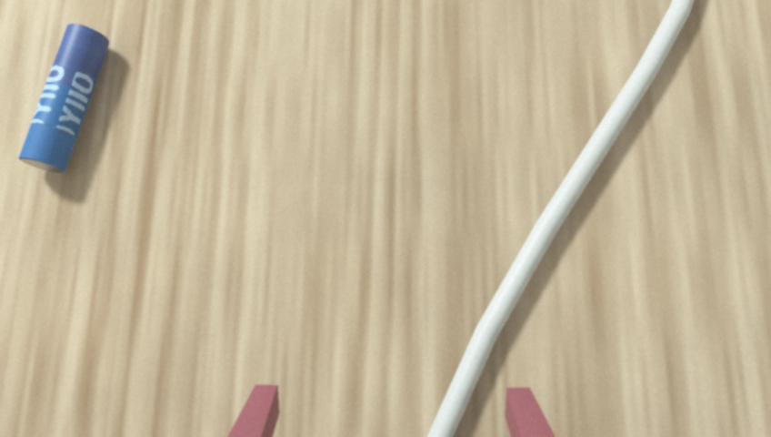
From the tips of the fingers, how far forward along the approach axis is the battery? (Unit: m) No need to be exact. Answer in JSON.
=> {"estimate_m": 0.06}
Determine whether the surface at (185, 77) is within 0.086 metres of the end-effector fingertips. Answer in JSON.
=> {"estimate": false}
left/right + up/down from the gripper axis to the battery
(Unit: m) No need to be exact. Answer in JSON. Use signs: + is left and up.
=> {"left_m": 0.11, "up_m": 0.07}
teleop check: sideways distance from claw to the surface at (241, 225)? (Unit: m) No need to be exact. Answer in JSON. Count left as positive.
=> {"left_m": 0.05}
side-to-side offset of the surface at (765, 251) from fingertips
(Unit: m) No need to be exact. Answer in JSON. Use signs: + is left.
=> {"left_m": -0.11}
The surface at (241, 225) relative to the end effector axis, up/down, as seen from the wrist camera? (Unit: m) No need to be exact. Answer in JSON. Count up as positive.
=> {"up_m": 0.03}
